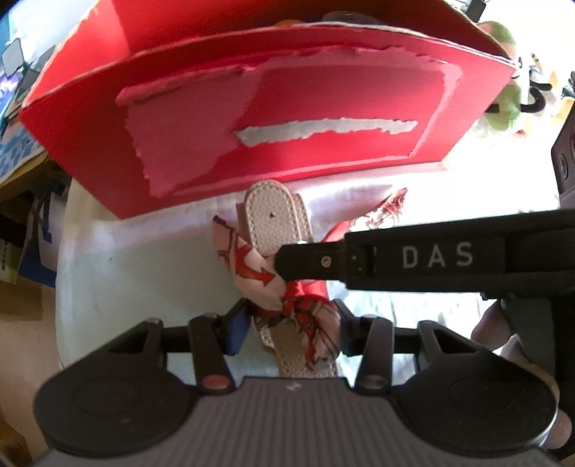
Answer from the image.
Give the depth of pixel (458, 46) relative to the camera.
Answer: 9.5 centimeters.
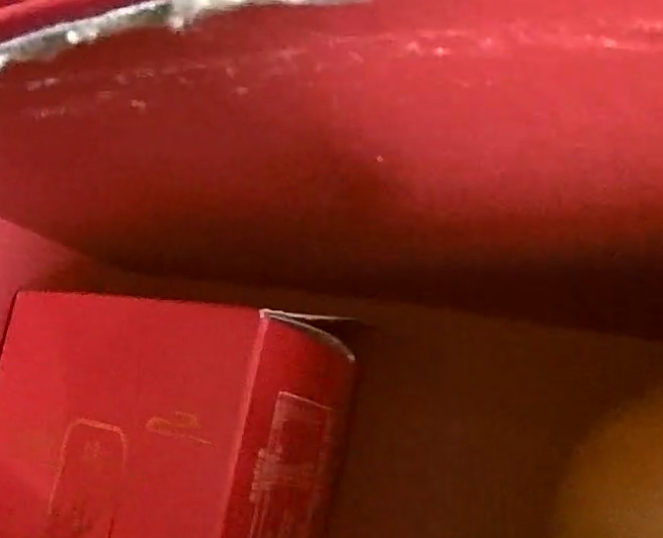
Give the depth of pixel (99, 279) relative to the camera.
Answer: 21.6 centimeters.
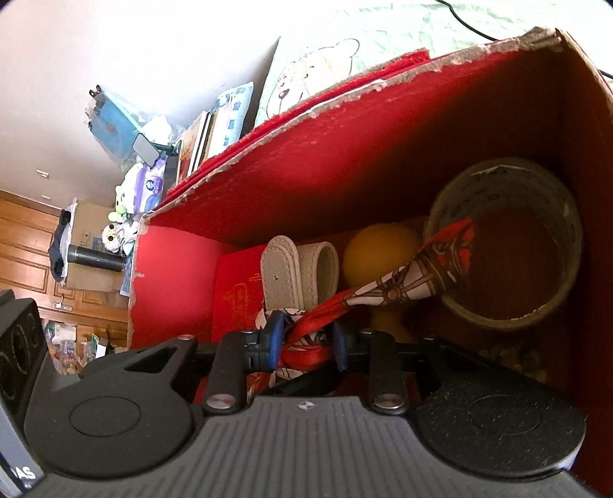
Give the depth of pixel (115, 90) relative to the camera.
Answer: 55.5 centimeters.
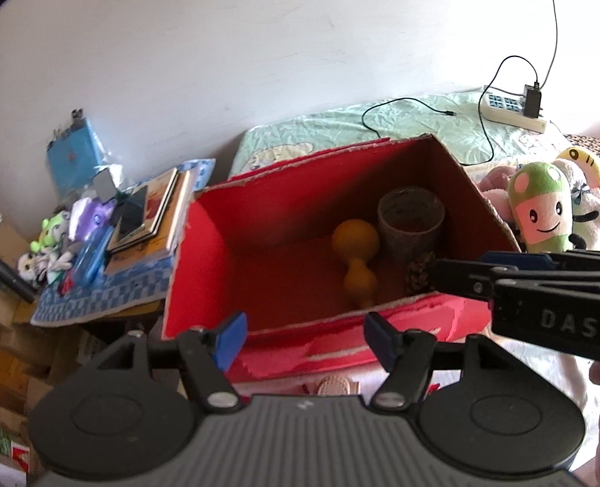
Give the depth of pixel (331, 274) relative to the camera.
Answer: 35.4 centimeters.
